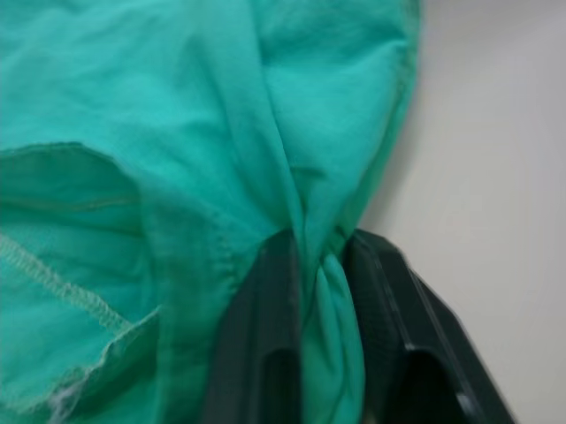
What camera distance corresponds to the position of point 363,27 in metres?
0.097

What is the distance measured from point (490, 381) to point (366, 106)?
68 millimetres

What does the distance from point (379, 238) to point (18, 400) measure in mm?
90

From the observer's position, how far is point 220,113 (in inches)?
4.00

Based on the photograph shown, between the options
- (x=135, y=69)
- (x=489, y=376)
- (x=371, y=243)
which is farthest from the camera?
(x=135, y=69)

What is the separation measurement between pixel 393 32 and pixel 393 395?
0.299 feet

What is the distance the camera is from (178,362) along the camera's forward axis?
7.4 cm

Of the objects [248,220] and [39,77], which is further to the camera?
[39,77]

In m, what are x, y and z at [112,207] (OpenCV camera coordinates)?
(-0.047, -0.001, 0.095)

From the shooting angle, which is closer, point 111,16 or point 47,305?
point 47,305

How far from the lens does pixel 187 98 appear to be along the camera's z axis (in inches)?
4.22

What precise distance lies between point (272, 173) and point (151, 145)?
3.8 centimetres

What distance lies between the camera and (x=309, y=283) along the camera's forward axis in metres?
0.080

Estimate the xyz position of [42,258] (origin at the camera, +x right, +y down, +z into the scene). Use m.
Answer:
(-0.066, 0.013, 0.095)

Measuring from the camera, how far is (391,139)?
0.097 m

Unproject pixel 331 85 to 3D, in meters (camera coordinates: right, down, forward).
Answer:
(0.013, -0.035, 0.096)

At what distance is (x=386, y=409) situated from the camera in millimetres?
65

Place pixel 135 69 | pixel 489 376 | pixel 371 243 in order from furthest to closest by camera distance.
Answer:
1. pixel 135 69
2. pixel 371 243
3. pixel 489 376

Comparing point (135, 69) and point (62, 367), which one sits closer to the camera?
point (62, 367)

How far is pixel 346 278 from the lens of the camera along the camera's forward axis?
0.084 metres

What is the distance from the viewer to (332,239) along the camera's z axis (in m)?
0.084

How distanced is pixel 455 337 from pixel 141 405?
0.066m

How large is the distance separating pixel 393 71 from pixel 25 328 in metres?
0.118
